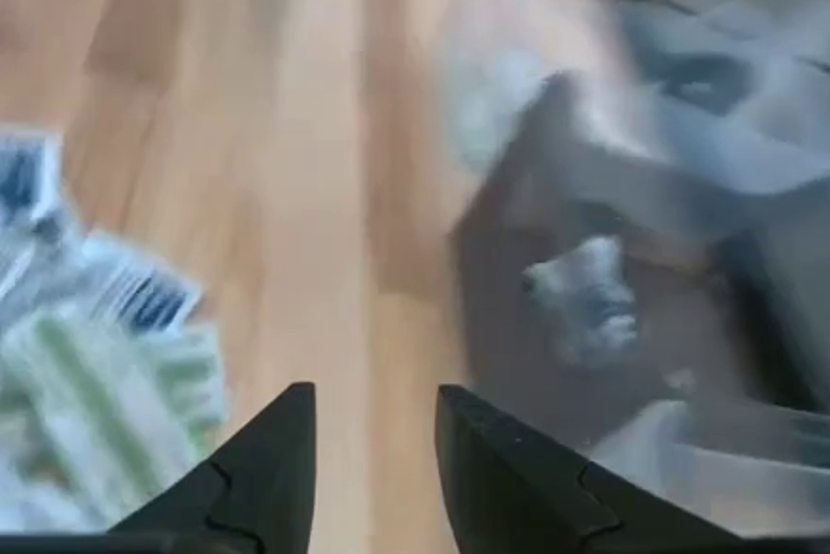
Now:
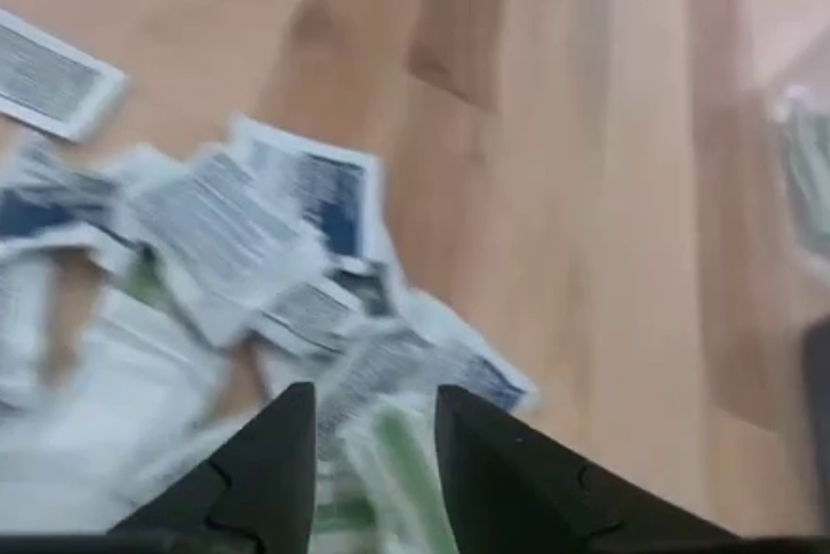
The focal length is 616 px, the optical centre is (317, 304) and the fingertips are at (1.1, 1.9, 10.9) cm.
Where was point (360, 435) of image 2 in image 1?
[19, 340]
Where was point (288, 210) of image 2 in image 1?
out of view
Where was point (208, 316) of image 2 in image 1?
out of view
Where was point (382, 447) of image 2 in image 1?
[42, 347]
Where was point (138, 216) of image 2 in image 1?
out of view
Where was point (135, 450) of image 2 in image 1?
out of view
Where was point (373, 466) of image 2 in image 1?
[32, 362]
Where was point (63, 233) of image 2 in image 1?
out of view
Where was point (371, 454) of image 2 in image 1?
[30, 354]
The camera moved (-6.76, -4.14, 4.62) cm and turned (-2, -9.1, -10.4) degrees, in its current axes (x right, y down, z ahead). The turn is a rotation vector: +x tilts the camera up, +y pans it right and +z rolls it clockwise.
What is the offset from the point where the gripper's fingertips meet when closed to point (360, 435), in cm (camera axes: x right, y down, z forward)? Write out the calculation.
Same point in image 1: (19, 340)
Lens distortion: small
Without the rotation = (19, 340) rotated by (2, 9.1, 10.4) degrees = (132, 274)
Shift in x = 132 − 360 = -228 px
Pixels from centre = 132 − 317 = -185 px
Depth = (focal length × move right − pixels from centre × move ahead) / shift = (616 × (-6.76) − (-185) × 4.62) / (-228) = (-4164.16 − (-854.7)) / (-228) = -3309.46 / (-228) = 14.5 cm
Right of the camera = (x − centre x) × depth / focal length = (360 − 317) × 14.5 / 616 = 1.0 cm
Down from the camera = (y − centre y) × depth / focal length = (435 − 304) × 14.5 / 616 = 3.1 cm
Offset = (right, down, depth) − fingertips = (1.0, 3.1, 14.5) − (1.1, 1.9, 10.9) = (-0.1, 1.2, 3.6) cm
Would closing now pinch that exact spot? no
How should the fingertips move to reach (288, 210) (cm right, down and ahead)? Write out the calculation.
Same point in image 1: out of view, so can't triangulate
Estimated depth ≈ 17.6 cm
Right of the camera = (x − centre x) × depth / focal length = (288 − 317) × 17.6 / 616 = -0.8 cm
Down from the camera = (y − centre y) × depth / focal length = (210 − 304) × 17.6 / 616 = -2.7 cm
Offset = (right, down, depth) − fingertips = (-0.8, -2.7, 17.6) − (1.1, 1.9, 10.9) = (-1.9, -4.6, 6.7) cm
Would closing now pinch that exact spot? no
